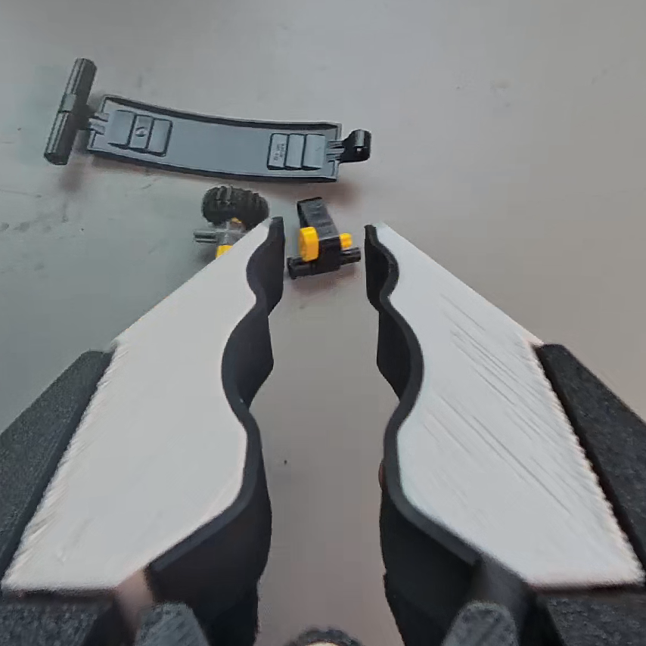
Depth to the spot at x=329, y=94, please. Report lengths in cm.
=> 22.8 centimetres.
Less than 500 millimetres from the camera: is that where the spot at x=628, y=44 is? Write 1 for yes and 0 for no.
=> 1
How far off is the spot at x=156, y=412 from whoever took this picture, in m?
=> 0.085 metres.
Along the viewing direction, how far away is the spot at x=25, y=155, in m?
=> 0.202 metres.
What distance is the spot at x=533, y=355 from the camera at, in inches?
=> 3.7 inches.
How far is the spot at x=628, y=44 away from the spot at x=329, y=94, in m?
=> 0.140 metres.
